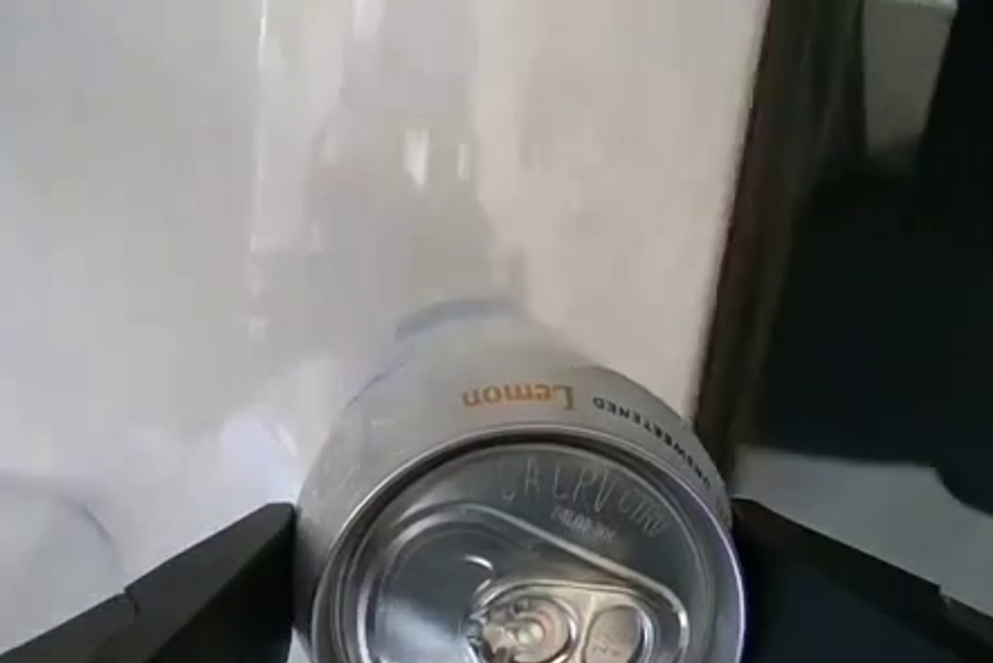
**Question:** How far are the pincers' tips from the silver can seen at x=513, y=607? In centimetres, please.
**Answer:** 2.2 cm

